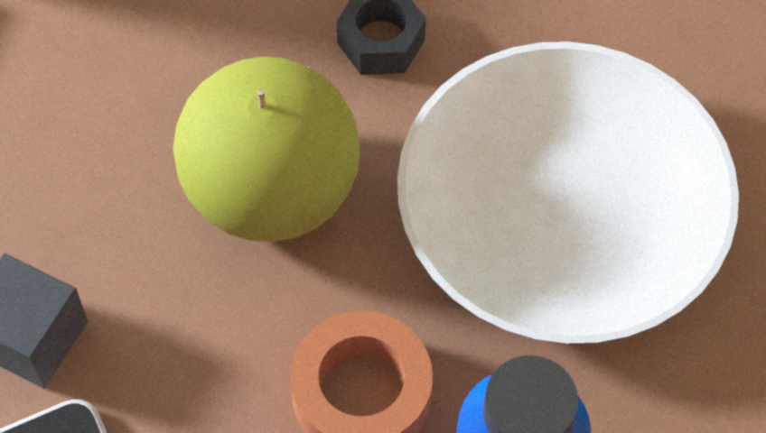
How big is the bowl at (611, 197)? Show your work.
Actual size: about 13.0 cm
Edge pixels: (399, 171), (737, 213)
Size in pixels = sqrt((737 - 399)^2 + (213 - 171)^2) = 341 px
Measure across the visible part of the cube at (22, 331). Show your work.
Actual size: about 4.1 cm
Edge pixels: (4, 368), (51, 275)
Size in pixels = sqrt((51 - 4)^2 + (368 - 275)^2) = 104 px
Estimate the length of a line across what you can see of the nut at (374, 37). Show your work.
Actual size: about 3.6 cm
Edge pixels: (337, 37), (425, 37)
Size in pixels = 425 - 337 = 88 px
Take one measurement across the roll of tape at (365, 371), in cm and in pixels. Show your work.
Actual size: about 5.2 cm
Edge pixels: (291, 371), (432, 371)
Size in pixels = 432 - 291 = 141 px
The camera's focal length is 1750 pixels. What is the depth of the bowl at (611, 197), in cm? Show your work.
Depth = focal length * actual size / size in pixels = 1750 * 13.0 / 341 = 66.7 cm
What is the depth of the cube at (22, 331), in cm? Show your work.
Depth = focal length * actual size / size in pixels = 1750 * 4.1 / 104 = 69.0 cm
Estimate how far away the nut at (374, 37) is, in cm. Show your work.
Depth = focal length * actual size / size in pixels = 1750 * 3.6 / 88 = 71.6 cm
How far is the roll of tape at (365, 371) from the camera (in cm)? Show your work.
Depth = focal length * actual size / size in pixels = 1750 * 5.2 / 141 = 64.5 cm
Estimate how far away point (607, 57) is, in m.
0.70
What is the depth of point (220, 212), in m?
0.66
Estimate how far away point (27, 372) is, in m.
0.66
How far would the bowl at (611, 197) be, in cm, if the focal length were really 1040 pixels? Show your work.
Depth = focal length * actual size / size in pixels = 1040 * 13.0 / 341 = 39.6 cm
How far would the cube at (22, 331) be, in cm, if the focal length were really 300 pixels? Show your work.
Depth = focal length * actual size / size in pixels = 300 * 4.1 / 104 = 11.8 cm
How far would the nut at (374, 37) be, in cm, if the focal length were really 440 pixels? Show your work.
Depth = focal length * actual size / size in pixels = 440 * 3.6 / 88 = 18.0 cm
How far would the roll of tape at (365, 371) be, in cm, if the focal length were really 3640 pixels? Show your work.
Depth = focal length * actual size / size in pixels = 3640 * 5.2 / 141 = 134.2 cm
